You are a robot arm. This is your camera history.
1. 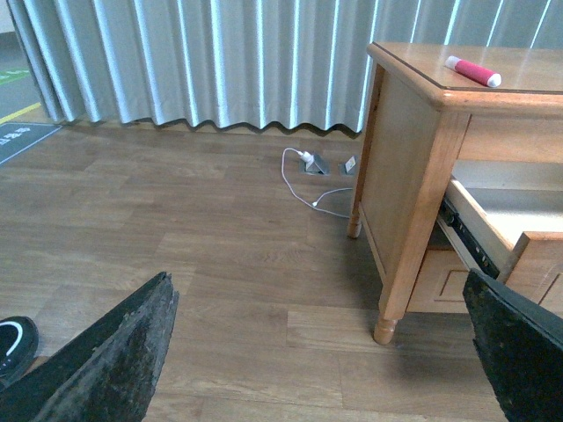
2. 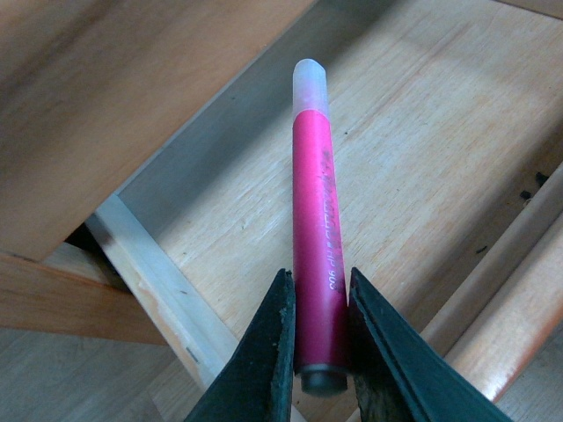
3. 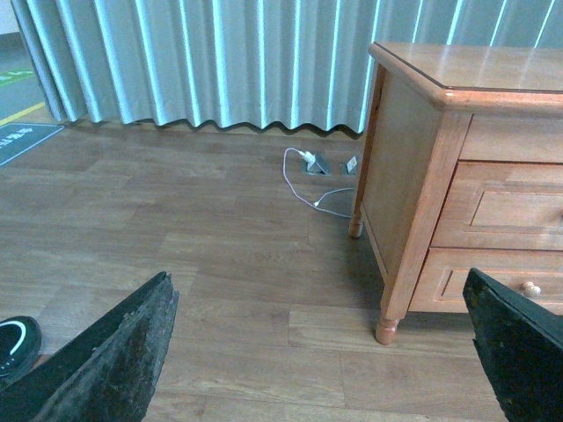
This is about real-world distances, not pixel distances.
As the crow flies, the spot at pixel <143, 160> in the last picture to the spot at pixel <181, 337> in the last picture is thirty-six inches.
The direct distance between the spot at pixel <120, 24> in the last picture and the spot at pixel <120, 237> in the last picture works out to thirty-nine inches.
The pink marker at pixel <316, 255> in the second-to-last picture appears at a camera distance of four inches.
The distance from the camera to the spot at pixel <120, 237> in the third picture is thirty-nine inches.
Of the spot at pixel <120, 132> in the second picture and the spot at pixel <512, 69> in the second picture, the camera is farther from the spot at pixel <512, 69> in the second picture.
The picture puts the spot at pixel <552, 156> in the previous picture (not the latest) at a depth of nine inches.
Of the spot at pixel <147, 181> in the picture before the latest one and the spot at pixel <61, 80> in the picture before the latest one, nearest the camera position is the spot at pixel <61, 80> in the picture before the latest one.
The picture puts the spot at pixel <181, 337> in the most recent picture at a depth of twenty-nine inches.
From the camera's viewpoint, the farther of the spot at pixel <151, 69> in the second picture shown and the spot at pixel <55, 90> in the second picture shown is the spot at pixel <151, 69> in the second picture shown.
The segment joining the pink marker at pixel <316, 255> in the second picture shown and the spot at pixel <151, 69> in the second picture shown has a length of four inches.
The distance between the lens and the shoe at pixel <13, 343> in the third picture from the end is twenty-four inches.
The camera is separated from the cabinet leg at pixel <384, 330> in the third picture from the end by twenty-seven inches.
